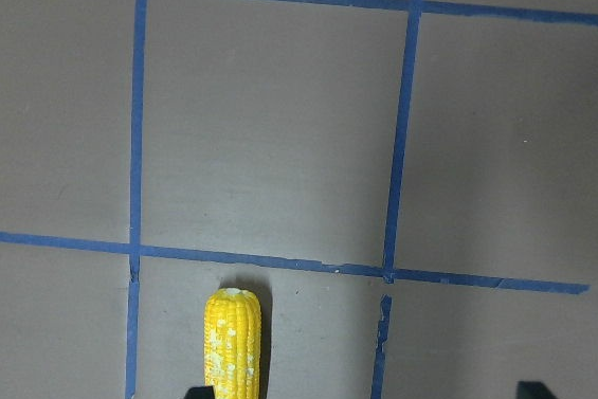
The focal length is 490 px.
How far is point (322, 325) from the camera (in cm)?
46.7
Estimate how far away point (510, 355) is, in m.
0.46
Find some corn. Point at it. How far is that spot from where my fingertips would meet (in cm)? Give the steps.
Where the fingertips would meet: at (361, 395), depth: about 16.0 cm
Corn: at (232, 342), depth: about 42.0 cm
Ahead = object depth - fingertip depth = 42.0 - 16.0 = 26.0 cm
Right of the fingertips: about -9.1 cm
Down from the fingertips: about 4.7 cm
Total distance = sqrt(ahead^2 + right^2 + down^2) = sqrt(26.0^2 + (-9.1)^2 + 4.7^2) = 27.9 cm
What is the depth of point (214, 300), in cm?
42.7
